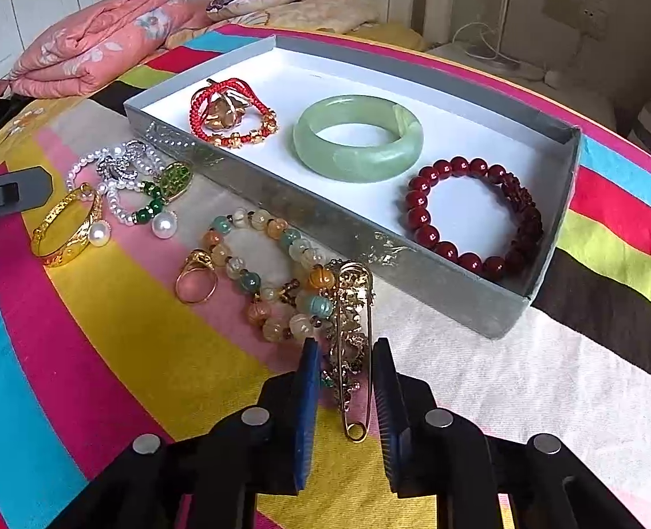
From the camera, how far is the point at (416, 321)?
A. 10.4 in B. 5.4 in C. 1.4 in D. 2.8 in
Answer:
B.
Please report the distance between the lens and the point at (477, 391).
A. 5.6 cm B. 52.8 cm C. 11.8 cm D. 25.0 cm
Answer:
C.
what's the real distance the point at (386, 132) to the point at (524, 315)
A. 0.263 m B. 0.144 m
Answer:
B.
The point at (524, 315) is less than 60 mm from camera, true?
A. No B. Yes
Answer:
A.
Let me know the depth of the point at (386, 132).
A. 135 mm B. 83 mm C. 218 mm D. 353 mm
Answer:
C.
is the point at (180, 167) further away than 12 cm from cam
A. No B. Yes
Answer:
B.
